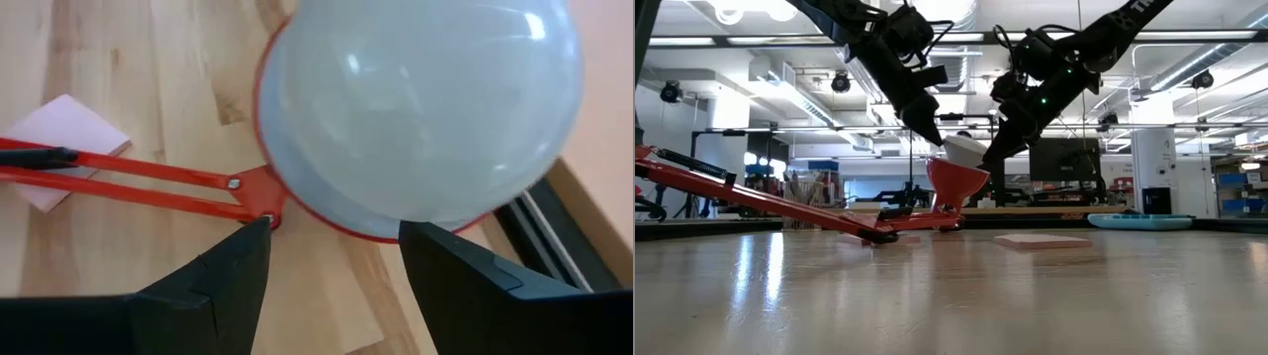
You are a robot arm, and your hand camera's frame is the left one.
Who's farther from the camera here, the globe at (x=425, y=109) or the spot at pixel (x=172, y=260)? spot at pixel (x=172, y=260)
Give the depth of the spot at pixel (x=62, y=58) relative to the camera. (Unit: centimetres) 29.5
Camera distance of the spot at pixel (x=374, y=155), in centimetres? 10.0
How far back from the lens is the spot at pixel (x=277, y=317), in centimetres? 20.8
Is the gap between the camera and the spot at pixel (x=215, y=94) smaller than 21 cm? no
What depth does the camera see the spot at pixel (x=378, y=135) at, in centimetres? 9.8
